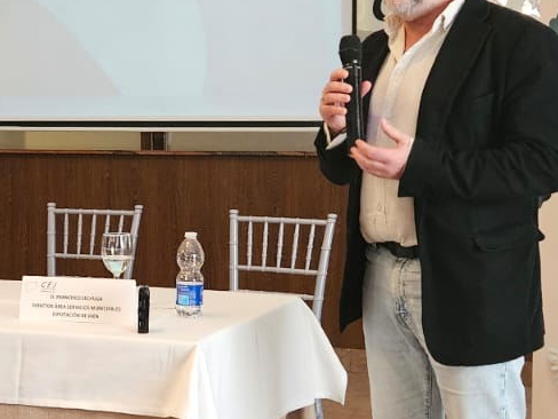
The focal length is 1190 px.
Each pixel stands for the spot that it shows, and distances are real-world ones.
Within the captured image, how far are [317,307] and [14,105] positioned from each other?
120 inches

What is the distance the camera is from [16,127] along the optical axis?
19.7ft

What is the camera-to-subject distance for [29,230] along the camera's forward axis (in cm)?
603

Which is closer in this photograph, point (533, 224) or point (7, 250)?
point (533, 224)

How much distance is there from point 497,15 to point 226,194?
3474 mm

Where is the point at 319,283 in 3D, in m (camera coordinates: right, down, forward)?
(0.12, 0.22, 3.56)

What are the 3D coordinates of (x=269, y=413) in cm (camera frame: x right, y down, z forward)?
(-2, 45, 266)

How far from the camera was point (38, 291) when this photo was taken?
259 cm

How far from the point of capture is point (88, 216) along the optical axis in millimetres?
5704

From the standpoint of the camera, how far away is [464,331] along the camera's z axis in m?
2.27

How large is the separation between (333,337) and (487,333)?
144 inches

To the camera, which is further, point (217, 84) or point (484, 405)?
point (217, 84)

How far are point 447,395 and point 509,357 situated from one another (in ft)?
0.50

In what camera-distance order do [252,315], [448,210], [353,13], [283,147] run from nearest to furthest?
1. [448,210]
2. [252,315]
3. [353,13]
4. [283,147]

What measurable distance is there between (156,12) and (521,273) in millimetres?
3746

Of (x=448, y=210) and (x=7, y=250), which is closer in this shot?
(x=448, y=210)

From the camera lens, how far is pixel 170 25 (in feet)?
18.9

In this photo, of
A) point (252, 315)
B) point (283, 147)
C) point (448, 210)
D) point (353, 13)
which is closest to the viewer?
point (448, 210)

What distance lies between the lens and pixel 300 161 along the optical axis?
5549 mm

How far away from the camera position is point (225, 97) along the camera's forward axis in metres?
5.74

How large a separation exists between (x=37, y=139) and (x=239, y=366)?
6529 mm

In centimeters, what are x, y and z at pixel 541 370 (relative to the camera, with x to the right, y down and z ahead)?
(92, 57, 434)

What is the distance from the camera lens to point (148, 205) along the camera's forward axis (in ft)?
19.2
